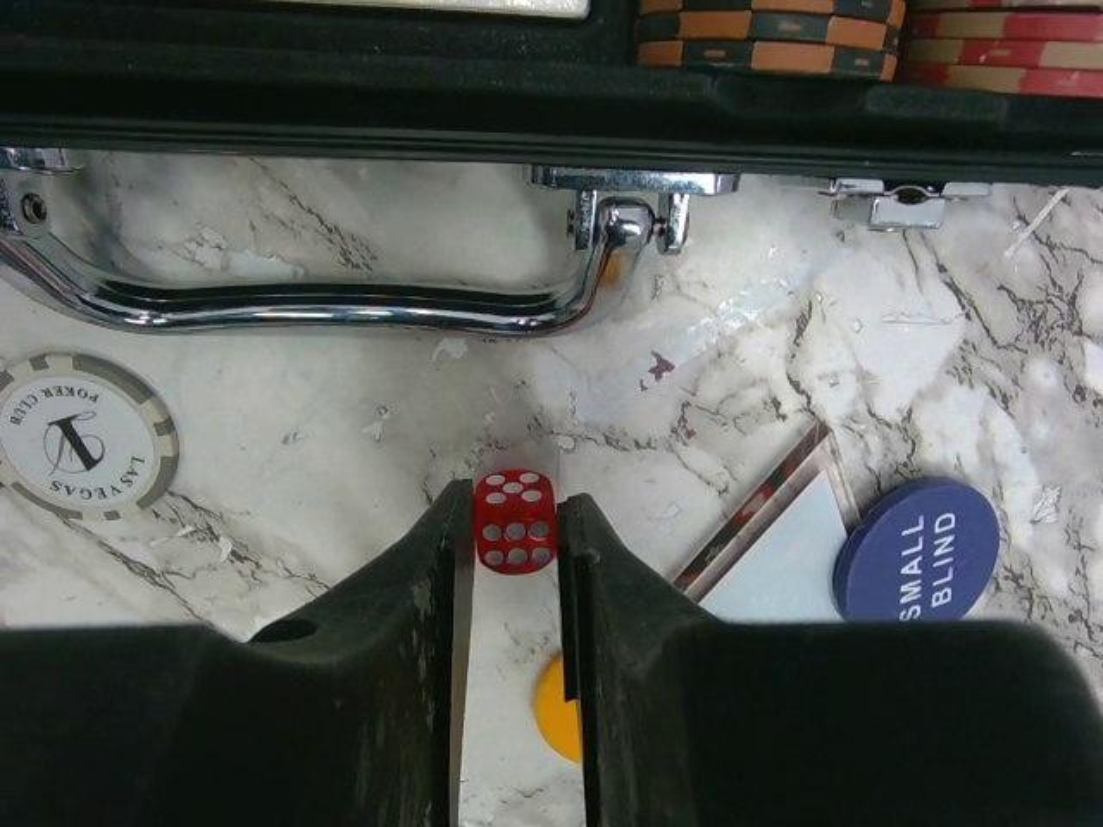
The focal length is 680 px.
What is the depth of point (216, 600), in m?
0.169
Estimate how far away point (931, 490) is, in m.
0.165
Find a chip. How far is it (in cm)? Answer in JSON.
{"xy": [90, 447], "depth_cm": 14.9}
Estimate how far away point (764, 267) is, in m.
0.147
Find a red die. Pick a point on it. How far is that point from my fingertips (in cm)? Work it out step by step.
Where the fingertips would meet: pixel (530, 507), depth ≈ 14.9 cm
Red die: pixel (514, 500), depth ≈ 14.5 cm
Forward = object depth - fingertip depth = 14.5 - 14.9 = -0.4 cm
Right of the fingertips ≈ -0.3 cm
Down from the fingertips ≈ -0.2 cm
Distance = √(forward² + right² + down²) = √((-0.4)² + (-0.3)² + (-0.2)²) = 0.5 cm
